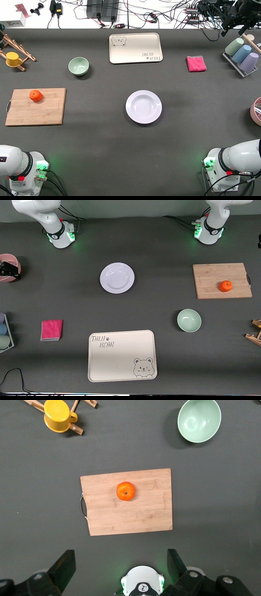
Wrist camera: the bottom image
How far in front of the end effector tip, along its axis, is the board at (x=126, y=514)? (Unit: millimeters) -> 446 mm along the approach axis.
